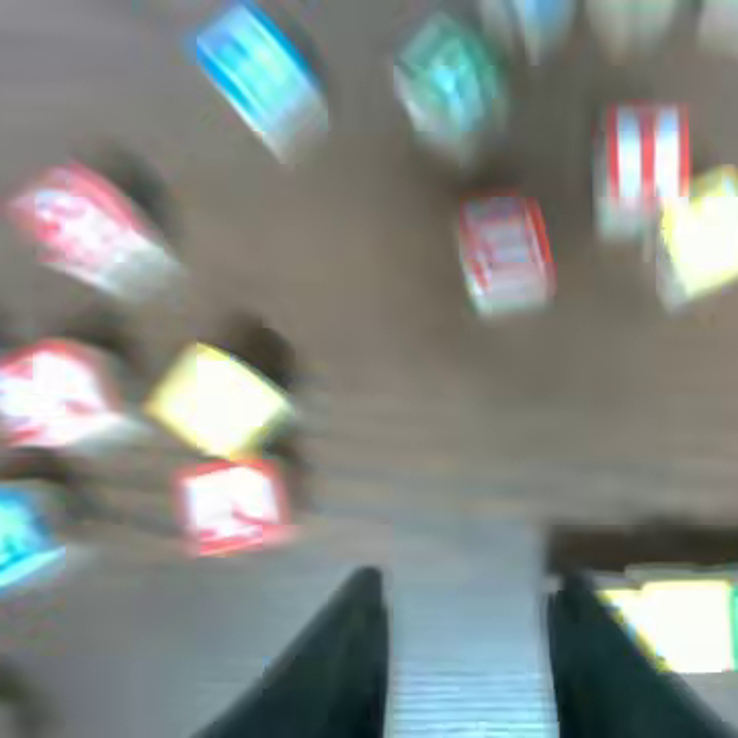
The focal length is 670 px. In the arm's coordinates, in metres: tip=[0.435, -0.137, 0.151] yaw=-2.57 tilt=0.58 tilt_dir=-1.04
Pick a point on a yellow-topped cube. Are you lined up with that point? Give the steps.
Yellow-topped cube: pixel (220, 406)
Spot straight below the gripper: (449, 508)
Error right in the picture ≈ -0.081 m
Error up in the picture ≈ 0.037 m
Picture right, in the arm's axes = (cos(yaw), sin(yaw)) = (cos(-2.57), sin(-2.57)) = (-0.841, -0.541)
Picture up, in the arm's axes = (-sin(yaw), cos(yaw)) = (0.541, -0.841)
Move = error right · picture right + error up · picture up = -0.081 · (-0.841, -0.541) + 0.037 · (0.541, -0.841) = (0.088, 0.013) m
New position = tip + move = (0.435, -0.137) + (0.088, 0.013) = (0.523, -0.124) m
Distance to move = √(0.088² + 0.013²) = 0.089 m
Lined up (within 0.02 m)? 0.089 ≥ 0.02, so no
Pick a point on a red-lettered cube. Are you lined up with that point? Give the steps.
Red-lettered cube: pixel (228, 490)
Spot straight below the gripper: (449, 508)
Error right in the picture ≈ -0.076 m
Error up in the picture ≈ 0.007 m
Picture right, in the arm's axes = (cos(yaw), sin(yaw)) = (cos(-2.57), sin(-2.57)) = (-0.841, -0.541)
Picture up, in the arm's axes = (-sin(yaw), cos(yaw)) = (0.541, -0.841)
Move = error right · picture right + error up · picture up = -0.076 · (-0.841, -0.541) + 0.007 · (0.541, -0.841) = (0.068, 0.035) m
New position = tip + move = (0.435, -0.137) + (0.068, 0.035) = (0.503, -0.102) m
Distance to move = √(0.068² + 0.035²) = 0.076 m
Lined up (within 0.02 m)? 0.076 ≥ 0.02, so no
